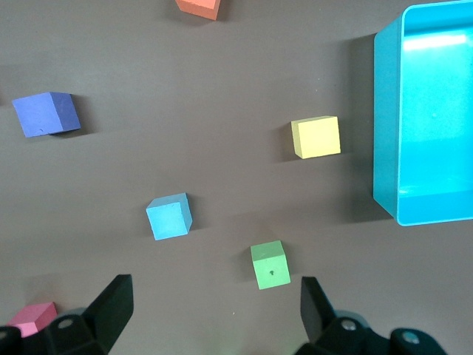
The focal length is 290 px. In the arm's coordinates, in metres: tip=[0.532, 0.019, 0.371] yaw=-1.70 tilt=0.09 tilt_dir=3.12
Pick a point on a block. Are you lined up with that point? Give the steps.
Block: pixel (45, 114)
Going straight down, the gripper lands at: (228, 168)
Gap right in the picture ≈ -0.286 m
Gap up in the picture ≈ 0.101 m
Picture right, in the arm's axes = (cos(yaw), sin(yaw)) = (cos(-1.70), sin(-1.70)) = (-0.129, -0.992)
Picture up, in the arm's axes = (-sin(yaw), cos(yaw)) = (0.992, -0.129)
Move = gap right * picture right + gap up * picture up = -0.286 * (-0.129, -0.992) + 0.101 * (0.992, -0.129) = (0.137, 0.271) m
New position = tip + move = (0.532, 0.019) + (0.137, 0.271) = (0.669, 0.290) m
Length of the move = sqrt(0.137^2 + 0.271^2) = 0.304 m
Lined up (within 0.02 m)? 0.304 >= 0.02, so no
